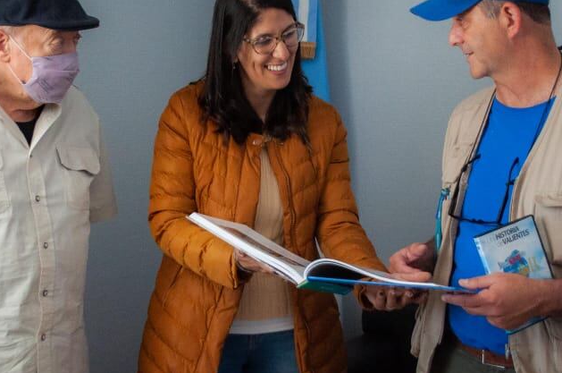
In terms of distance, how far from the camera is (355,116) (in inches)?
114

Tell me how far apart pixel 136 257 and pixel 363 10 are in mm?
1281

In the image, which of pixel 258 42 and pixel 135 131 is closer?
pixel 258 42

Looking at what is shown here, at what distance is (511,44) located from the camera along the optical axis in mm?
1511

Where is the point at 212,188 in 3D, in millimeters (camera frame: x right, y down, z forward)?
(-163, 4, 1709)

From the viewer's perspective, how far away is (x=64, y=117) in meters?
1.69

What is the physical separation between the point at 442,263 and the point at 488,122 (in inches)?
12.8

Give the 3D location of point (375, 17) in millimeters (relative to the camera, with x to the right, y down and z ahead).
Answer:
(363, -650, 2795)

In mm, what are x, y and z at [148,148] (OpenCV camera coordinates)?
(-481, -136, 2612)

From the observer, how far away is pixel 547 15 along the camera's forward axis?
155cm

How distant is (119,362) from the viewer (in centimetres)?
256

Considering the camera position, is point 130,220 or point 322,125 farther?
point 130,220

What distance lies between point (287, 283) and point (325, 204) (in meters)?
0.23

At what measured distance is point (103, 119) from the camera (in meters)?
2.41

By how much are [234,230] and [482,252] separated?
49 cm

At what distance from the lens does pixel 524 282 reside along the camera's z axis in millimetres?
1354

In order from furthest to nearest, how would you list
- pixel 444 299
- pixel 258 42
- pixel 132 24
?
pixel 132 24 > pixel 258 42 > pixel 444 299

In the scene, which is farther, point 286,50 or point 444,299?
point 286,50

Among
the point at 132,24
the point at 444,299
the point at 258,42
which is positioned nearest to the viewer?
the point at 444,299

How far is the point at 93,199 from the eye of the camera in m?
1.83

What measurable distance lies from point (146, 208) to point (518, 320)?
1.55 m

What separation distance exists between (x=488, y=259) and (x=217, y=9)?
876 mm

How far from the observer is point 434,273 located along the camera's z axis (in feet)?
5.47
